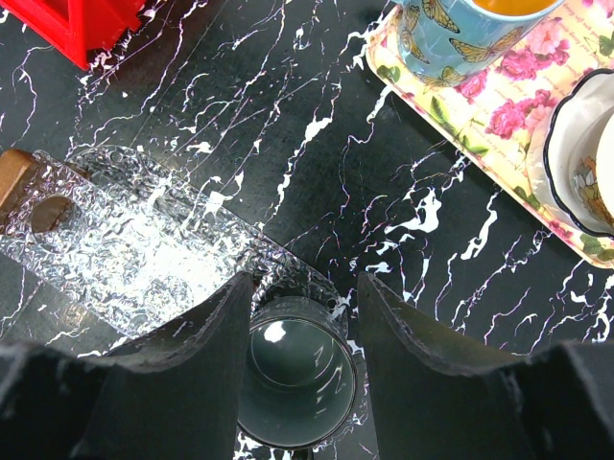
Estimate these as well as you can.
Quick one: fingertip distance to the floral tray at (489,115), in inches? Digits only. 10.7
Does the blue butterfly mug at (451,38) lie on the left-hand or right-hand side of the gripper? right
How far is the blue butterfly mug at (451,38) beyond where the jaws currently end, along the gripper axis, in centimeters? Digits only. 17.9
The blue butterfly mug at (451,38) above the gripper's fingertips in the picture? yes
